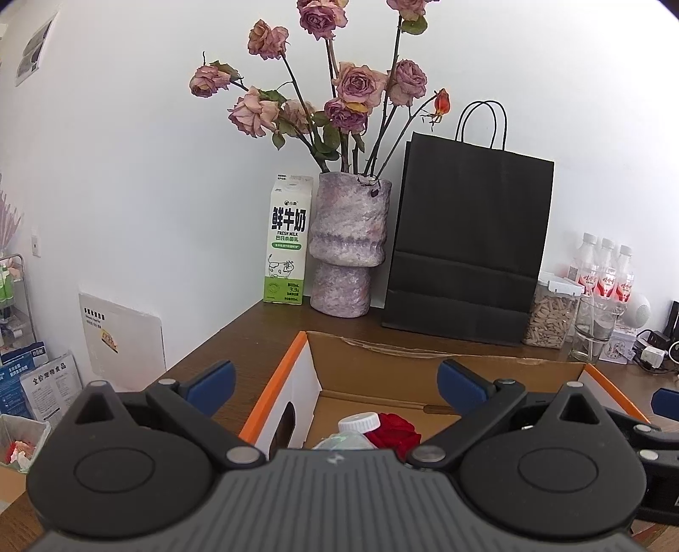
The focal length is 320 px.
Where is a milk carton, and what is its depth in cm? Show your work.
Position in the image: (291, 194)
Endpoints: (281, 302), (293, 175)
Size in the image = sqrt((293 - 281)**2 + (302 - 175)**2) = 128 px
Actual size ~ 23.3 cm
Distance from the camera = focal length * actual size / size in the image = 320 * 23.3 / 128 = 58.2 cm
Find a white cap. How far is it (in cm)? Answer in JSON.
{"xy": [364, 422], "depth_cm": 19.9}
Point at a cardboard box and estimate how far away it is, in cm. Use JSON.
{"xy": [329, 378], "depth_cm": 31.3}
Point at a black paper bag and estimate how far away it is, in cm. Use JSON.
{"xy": [475, 207], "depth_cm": 46.7}
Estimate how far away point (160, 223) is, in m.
0.706
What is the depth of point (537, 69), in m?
0.454
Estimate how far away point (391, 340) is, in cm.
48.7
